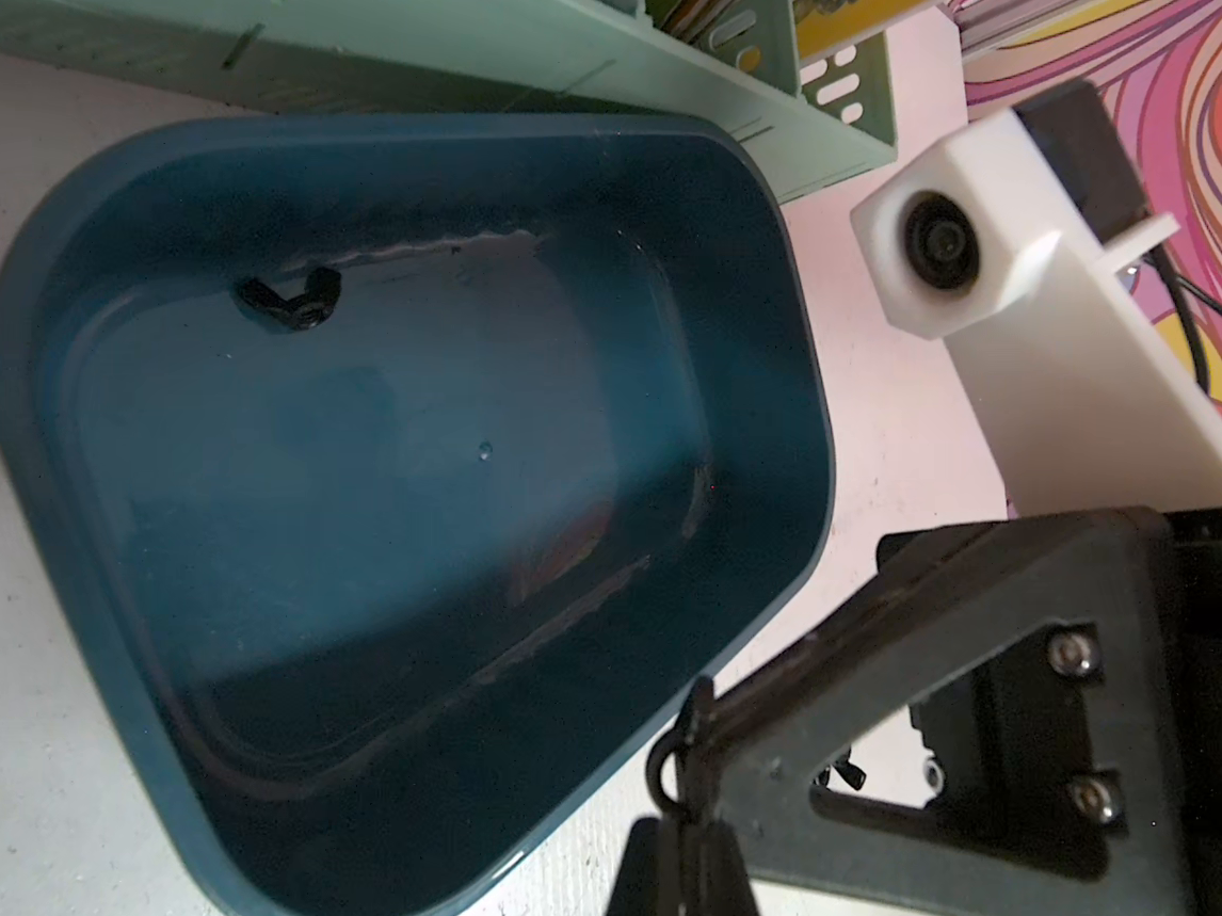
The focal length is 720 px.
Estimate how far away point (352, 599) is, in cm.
20.7
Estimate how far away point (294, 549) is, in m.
0.196
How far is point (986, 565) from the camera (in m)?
0.122
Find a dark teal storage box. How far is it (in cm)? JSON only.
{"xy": [414, 537], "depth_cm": 22.2}
